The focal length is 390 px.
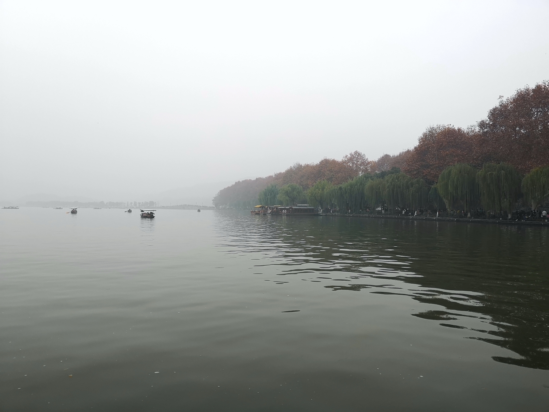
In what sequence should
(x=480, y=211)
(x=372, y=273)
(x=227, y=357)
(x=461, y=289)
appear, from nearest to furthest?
(x=227, y=357), (x=461, y=289), (x=372, y=273), (x=480, y=211)

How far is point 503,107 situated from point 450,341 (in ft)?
181

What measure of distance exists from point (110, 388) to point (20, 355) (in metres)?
2.20

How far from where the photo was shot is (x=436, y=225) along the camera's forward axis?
4538 centimetres

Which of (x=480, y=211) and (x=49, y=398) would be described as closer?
(x=49, y=398)

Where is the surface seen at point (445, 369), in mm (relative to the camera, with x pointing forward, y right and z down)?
(5676, 2466, 2358)

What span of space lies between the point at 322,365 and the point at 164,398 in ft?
7.50

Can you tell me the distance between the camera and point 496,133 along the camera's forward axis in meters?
52.2

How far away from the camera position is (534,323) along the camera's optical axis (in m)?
7.90

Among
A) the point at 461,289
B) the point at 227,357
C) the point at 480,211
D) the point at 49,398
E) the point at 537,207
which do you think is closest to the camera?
the point at 49,398

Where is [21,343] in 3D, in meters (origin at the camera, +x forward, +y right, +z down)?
(6.78, -4.37, 2.38)

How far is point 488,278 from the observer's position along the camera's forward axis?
12.9 m

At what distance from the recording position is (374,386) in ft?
16.8

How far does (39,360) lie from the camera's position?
19.8 feet

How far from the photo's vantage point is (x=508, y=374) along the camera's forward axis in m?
5.50

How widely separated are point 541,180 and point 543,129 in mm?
7920

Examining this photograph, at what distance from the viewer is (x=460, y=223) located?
51.8 m

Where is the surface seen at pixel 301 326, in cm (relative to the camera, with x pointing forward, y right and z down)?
(777, 53, 238)

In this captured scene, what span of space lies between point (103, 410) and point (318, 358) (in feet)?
10.1

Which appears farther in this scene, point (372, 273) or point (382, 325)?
point (372, 273)

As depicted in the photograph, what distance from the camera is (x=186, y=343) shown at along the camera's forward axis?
678 cm

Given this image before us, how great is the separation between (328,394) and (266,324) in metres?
3.05

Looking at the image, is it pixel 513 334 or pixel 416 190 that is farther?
pixel 416 190
